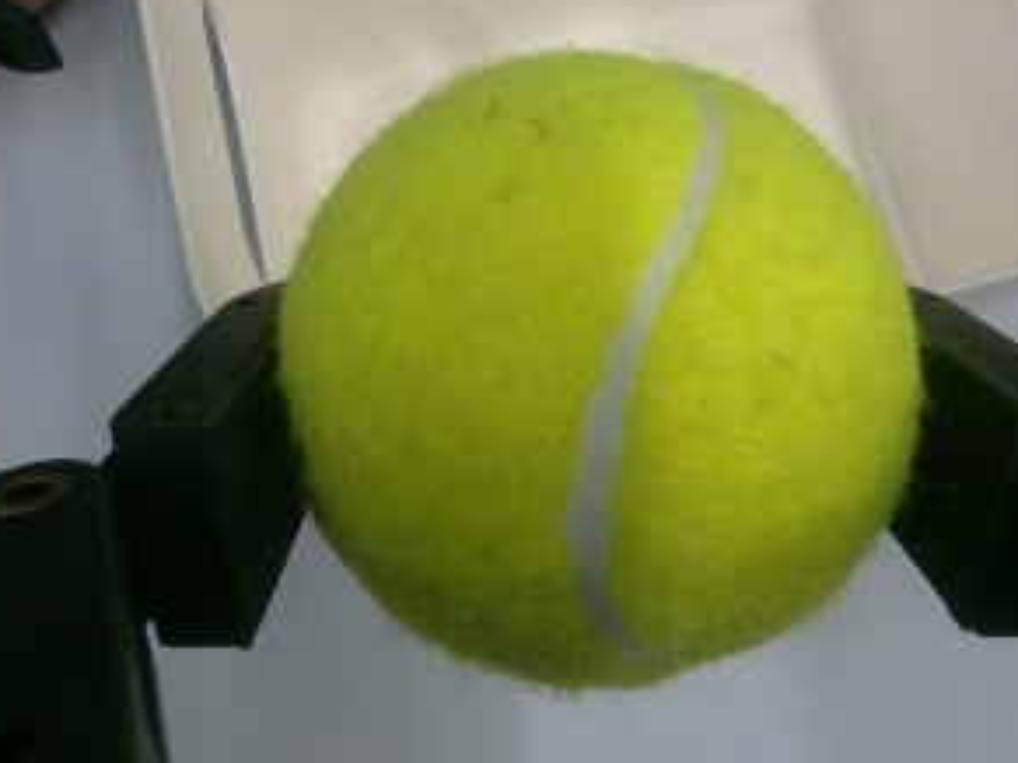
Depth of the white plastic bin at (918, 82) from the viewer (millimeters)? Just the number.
293
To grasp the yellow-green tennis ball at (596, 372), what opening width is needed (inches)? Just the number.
2.4
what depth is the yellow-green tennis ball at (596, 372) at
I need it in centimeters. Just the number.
6.0
